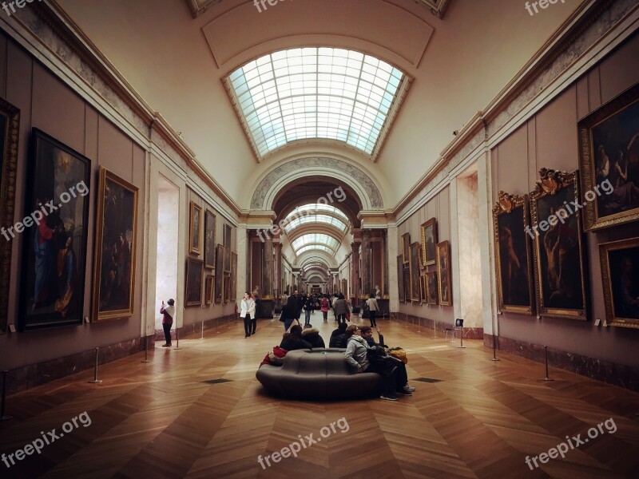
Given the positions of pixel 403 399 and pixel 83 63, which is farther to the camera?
pixel 83 63

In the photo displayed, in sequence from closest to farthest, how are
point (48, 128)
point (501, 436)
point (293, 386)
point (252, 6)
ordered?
point (501, 436) → point (293, 386) → point (48, 128) → point (252, 6)

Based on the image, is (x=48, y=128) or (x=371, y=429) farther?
(x=48, y=128)

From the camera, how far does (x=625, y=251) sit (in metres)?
7.23

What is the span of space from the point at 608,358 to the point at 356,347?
424cm

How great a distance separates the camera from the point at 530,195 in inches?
415

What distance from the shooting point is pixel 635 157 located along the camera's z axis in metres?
6.94

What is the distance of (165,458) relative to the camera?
4.44 m

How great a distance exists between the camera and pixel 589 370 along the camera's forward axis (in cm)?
829

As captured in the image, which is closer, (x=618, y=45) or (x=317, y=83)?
(x=618, y=45)

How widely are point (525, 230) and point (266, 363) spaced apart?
6.64 metres

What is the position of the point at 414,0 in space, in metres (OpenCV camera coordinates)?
(2.73, -6.85, 13.66)

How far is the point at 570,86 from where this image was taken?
905 centimetres

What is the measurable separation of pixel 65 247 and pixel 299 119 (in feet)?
65.8

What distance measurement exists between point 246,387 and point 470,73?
1089 cm

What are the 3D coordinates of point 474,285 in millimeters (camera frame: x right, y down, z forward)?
(5143, 1528, 15875)

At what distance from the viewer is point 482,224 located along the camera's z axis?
13586mm

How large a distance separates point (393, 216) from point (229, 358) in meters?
18.9

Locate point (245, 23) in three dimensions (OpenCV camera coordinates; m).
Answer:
(-2.40, -7.01, 15.48)

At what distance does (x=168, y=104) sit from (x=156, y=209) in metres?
3.44

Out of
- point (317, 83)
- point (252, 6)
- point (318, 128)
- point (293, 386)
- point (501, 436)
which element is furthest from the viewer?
point (318, 128)

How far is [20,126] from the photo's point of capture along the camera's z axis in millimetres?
7324

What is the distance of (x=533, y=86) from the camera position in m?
10.6
